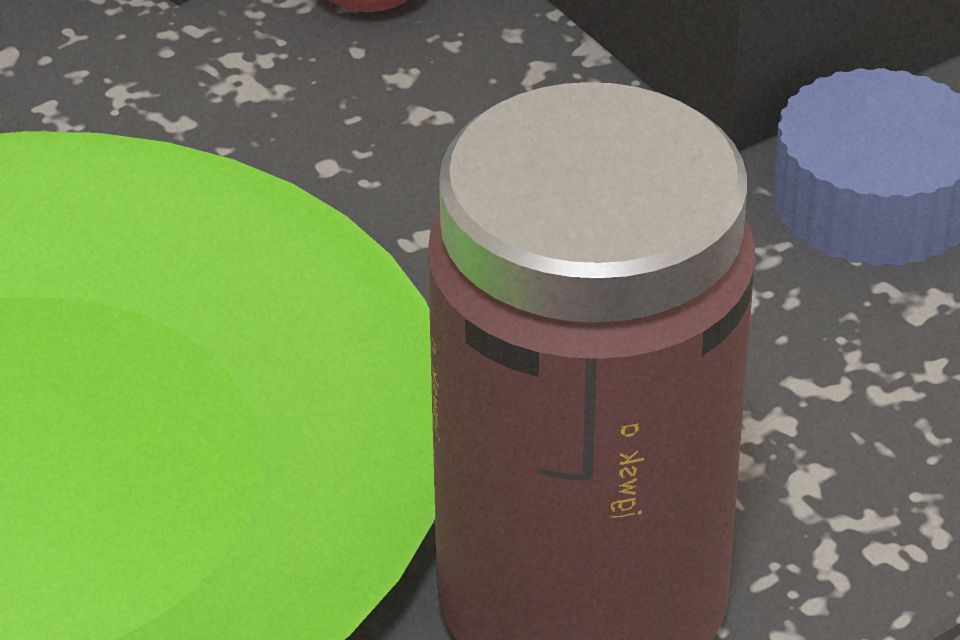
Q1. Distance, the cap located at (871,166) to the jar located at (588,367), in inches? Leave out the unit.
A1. 7.7

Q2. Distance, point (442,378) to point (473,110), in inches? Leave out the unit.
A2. 8.3

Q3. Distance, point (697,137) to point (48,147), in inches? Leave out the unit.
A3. 9.0

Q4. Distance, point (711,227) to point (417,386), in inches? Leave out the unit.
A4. 5.5

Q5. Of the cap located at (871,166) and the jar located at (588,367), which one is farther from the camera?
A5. cap

